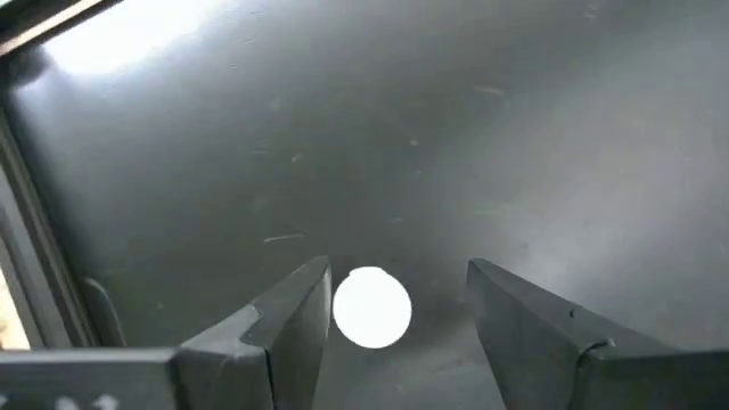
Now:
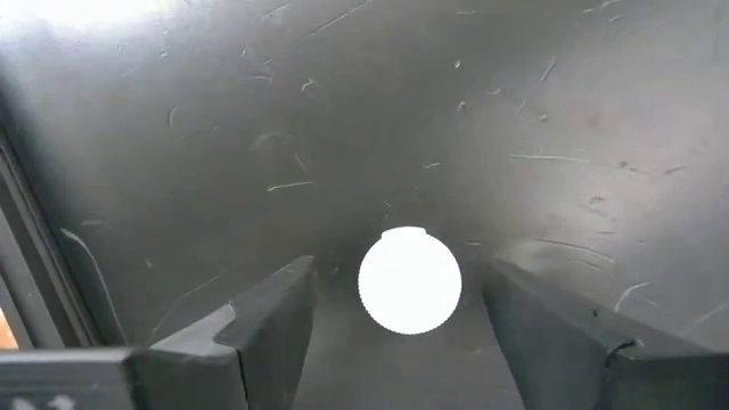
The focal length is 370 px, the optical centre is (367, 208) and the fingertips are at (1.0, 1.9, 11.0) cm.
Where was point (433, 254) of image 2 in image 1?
[388, 285]
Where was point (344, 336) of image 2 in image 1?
[334, 356]
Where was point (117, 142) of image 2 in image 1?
[136, 202]
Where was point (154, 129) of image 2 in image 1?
[167, 191]
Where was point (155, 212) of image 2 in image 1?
[166, 261]
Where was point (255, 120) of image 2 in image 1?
[253, 185]
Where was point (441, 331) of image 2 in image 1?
[403, 350]
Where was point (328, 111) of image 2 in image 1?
[312, 178]
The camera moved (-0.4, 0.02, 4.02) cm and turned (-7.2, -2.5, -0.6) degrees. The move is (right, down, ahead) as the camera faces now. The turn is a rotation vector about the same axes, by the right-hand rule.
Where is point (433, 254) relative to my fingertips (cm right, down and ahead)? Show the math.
Match in image 1: (388, 285)
Lens distortion: small
With the camera's turn undone = (388, 285) rotated by (7.2, 2.5, 0.6) degrees = (403, 238)
Shift in x = 403 − 433 = -30 px
Pixels from centre = 403 − 367 = 36 px
Depth = (focal length × move right − pixels from centre × move ahead) ÷ shift = (370 × (-0.4) − 36 × 4.02) ÷ (-30) = (-148 − 144.72) ÷ (-30) = -292.72 ÷ (-30) = 9.8 cm
Right of the camera = (x − centre x) × depth ÷ focal length = (433 − 367) × 9.8 ÷ 370 = 1.7 cm
Down from the camera = (y − centre y) × depth ÷ focal length = (254 − 208) × 9.8 ÷ 370 = 1.2 cm
Offset = (right, down, depth) − fingertips = (1.7, 1.2, 9.8) − (1.0, 1.9, 11.0) = (0.7, -0.7, -1.2) cm
Between the fingers? maybe
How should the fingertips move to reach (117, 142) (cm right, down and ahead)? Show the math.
Match in image 1: (136, 202)
Lens distortion: small
With the camera's turn undone = (136, 202) rotated by (7.2, 2.5, 0.6) degrees = (156, 154)
Shift in x = 156 − 117 = 39 px
Pixels from centre = 156 − 367 = -211 px
Depth = (focal length × move right − pixels from centre × move ahead) ÷ shift = (370 × (-0.4) − (-211) × 4.02) ÷ 39 = (-148 − (-848.22)) ÷ 39 = 700.22 ÷ 39 = 18.0 cm
Right of the camera = (x − centre x) × depth ÷ focal length = (117 − 367) × 18.0 ÷ 370 = -12.2 cm
Down from the camera = (y − centre y) × depth ÷ focal length = (142 − 208) × 18.0 ÷ 370 = -3.2 cm
Offset = (right, down, depth) − fingertips = (-12.2, -3.2, 18.0) − (1.0, 1.9, 11.0) = (-13.2, -5.1, 7.0) cm
Between the fingers? no
